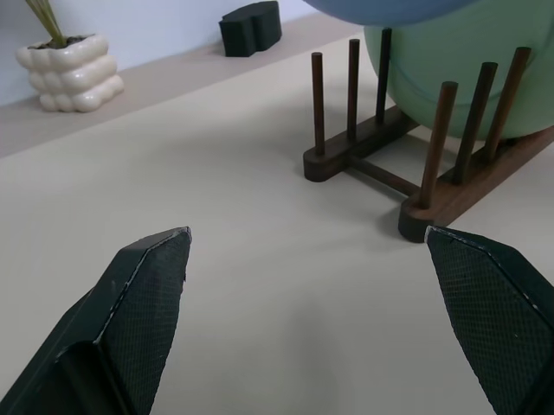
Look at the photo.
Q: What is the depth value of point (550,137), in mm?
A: About 279 millimeters.
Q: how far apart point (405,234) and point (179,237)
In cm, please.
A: About 15.8 centimeters.
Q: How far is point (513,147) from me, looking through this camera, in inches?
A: About 9.8 inches.
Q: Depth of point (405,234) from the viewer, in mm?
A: About 212 millimeters.
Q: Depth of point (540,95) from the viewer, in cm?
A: About 20.8 centimeters.
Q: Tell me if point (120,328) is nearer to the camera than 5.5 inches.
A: Yes.
